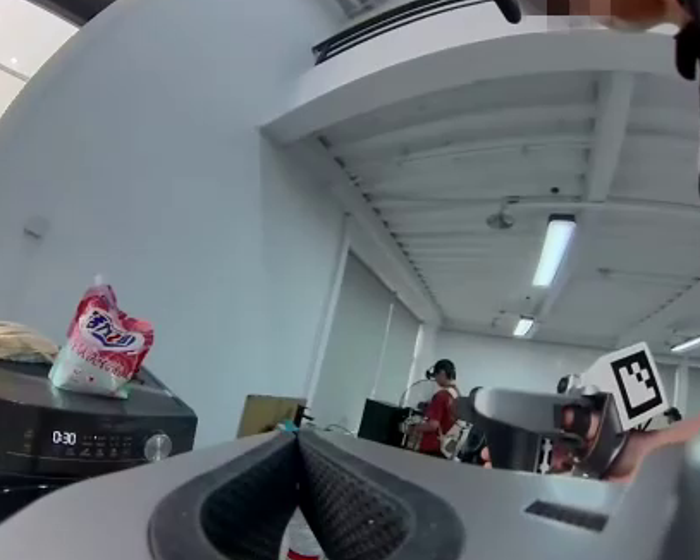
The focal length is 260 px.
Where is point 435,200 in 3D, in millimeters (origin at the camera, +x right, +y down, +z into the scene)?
(776, -717, 2332)

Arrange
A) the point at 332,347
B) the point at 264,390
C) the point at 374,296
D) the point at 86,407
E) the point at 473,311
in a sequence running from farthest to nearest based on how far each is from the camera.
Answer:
1. the point at 473,311
2. the point at 374,296
3. the point at 332,347
4. the point at 264,390
5. the point at 86,407

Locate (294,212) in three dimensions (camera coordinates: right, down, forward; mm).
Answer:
(-386, -499, 1842)

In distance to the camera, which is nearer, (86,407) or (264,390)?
(86,407)

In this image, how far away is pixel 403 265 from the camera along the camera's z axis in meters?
3.39

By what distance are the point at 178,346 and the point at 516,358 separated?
540.8cm

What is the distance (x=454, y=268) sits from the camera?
346.2 centimetres

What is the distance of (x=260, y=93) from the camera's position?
150.9cm

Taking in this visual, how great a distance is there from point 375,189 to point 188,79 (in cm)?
169.4

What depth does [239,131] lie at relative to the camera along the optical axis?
1.39 m

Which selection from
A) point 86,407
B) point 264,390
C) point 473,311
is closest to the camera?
point 86,407

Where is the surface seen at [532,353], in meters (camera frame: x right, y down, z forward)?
(3.463, 1.257, 4.436)

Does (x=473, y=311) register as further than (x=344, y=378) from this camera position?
Yes

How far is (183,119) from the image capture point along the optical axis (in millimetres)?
1075

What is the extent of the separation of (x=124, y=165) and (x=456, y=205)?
2.43 m

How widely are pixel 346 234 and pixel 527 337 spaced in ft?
14.10

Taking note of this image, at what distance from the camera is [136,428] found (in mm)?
340

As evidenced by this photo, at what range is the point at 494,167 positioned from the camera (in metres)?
1.81

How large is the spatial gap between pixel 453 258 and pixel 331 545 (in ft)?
11.31

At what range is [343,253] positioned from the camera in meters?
2.37

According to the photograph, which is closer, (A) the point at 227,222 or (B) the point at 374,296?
(A) the point at 227,222

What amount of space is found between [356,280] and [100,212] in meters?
2.40

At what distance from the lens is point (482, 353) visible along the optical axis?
15.918 feet
